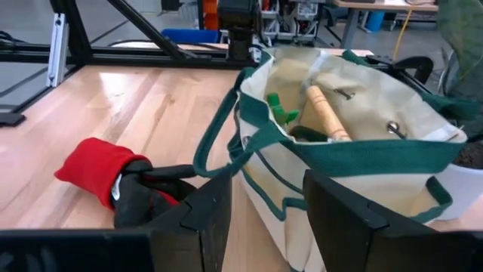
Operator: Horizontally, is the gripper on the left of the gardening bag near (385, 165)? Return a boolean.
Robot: true
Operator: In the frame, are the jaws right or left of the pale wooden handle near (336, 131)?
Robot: left
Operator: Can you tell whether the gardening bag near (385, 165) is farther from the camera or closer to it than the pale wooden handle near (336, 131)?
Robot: closer
